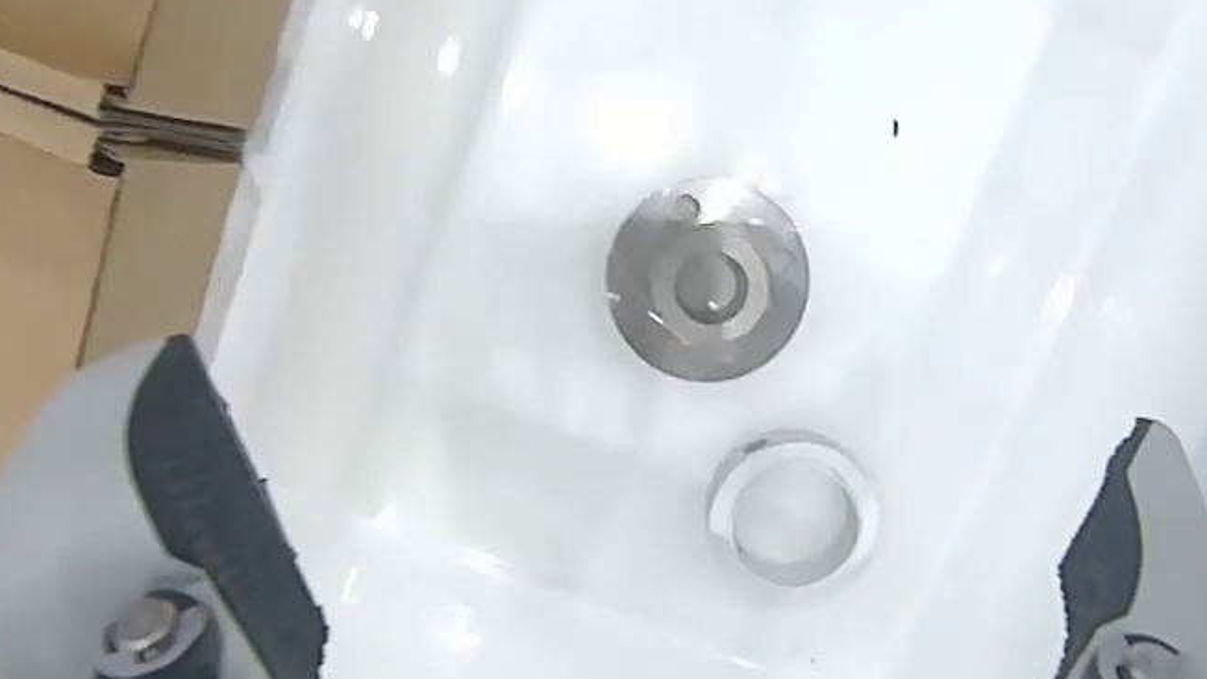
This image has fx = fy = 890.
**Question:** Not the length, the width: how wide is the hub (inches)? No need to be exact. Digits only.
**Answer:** 2

